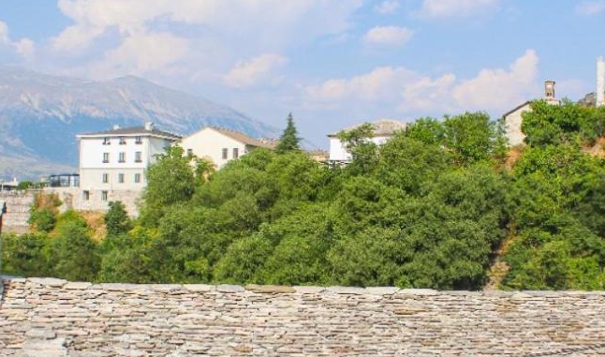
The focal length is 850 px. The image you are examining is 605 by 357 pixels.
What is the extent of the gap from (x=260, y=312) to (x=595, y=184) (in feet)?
163

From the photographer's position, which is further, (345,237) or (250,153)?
(250,153)

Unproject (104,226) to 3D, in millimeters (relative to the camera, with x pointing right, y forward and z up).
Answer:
(-18414, 79805, -4480)

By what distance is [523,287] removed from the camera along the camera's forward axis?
4758cm

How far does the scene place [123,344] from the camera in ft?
32.9

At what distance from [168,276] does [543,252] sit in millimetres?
24059

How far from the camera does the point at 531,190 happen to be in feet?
189

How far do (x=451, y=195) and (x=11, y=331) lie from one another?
45885 millimetres

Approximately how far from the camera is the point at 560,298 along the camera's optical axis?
12264mm

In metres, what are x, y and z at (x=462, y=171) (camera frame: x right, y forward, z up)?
(10.86, 57.87, 0.43)

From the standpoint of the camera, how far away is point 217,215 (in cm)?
5774

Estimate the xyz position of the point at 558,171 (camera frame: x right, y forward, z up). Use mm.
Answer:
(18301, 60656, 458)

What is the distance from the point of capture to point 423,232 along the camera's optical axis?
49361mm

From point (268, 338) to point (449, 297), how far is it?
2.90 m

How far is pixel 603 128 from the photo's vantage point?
65209mm

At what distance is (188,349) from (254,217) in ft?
157

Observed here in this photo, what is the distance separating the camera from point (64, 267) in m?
63.6

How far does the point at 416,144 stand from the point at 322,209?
1012 cm

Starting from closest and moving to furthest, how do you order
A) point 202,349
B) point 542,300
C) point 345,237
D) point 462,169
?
point 202,349
point 542,300
point 345,237
point 462,169

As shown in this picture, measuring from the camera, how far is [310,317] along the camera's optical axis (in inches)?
443

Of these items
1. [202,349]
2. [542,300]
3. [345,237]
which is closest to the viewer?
[202,349]

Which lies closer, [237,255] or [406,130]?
[237,255]

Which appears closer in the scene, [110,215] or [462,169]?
[462,169]
